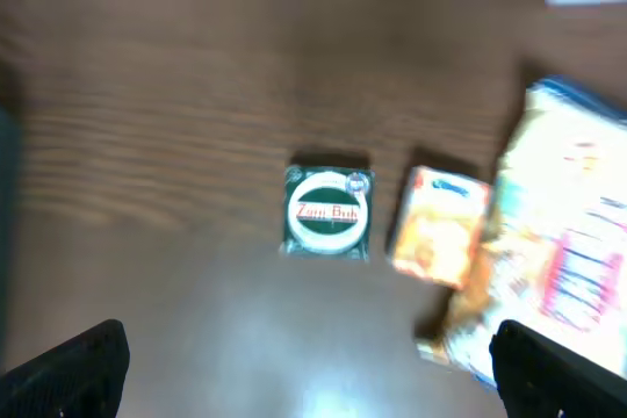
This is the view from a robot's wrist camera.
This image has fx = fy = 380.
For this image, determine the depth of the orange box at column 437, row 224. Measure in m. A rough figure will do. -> 0.26 m
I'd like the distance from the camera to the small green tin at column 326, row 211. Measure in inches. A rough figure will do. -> 11 in
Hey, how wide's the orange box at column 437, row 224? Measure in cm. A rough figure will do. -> 6 cm
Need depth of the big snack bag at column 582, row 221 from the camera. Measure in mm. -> 247 mm
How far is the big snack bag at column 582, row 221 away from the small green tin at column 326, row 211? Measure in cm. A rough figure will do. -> 17 cm
